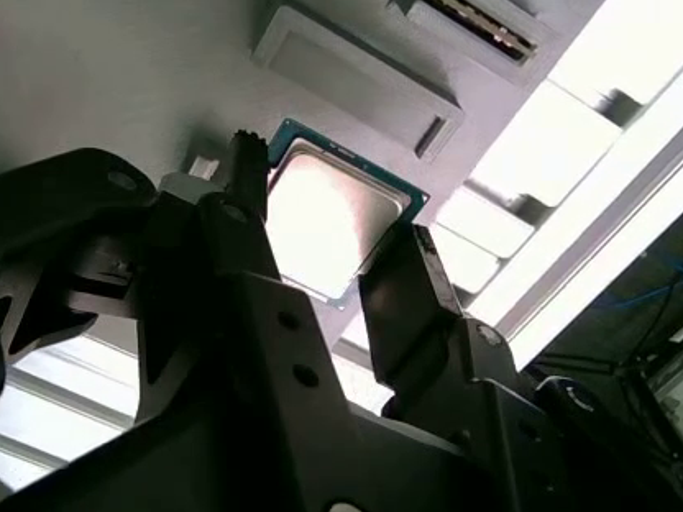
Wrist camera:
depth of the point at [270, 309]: 89 millimetres
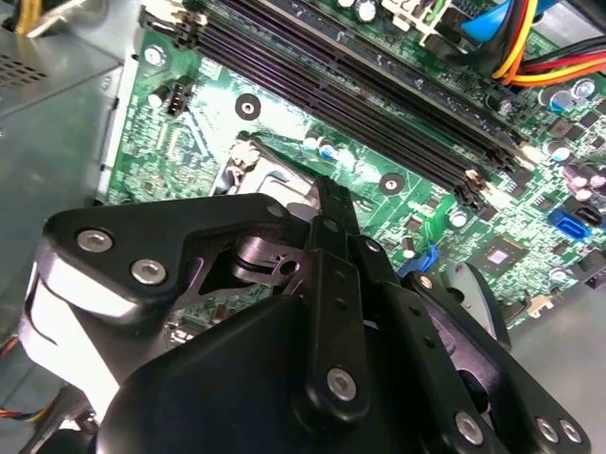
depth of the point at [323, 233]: 115 millimetres
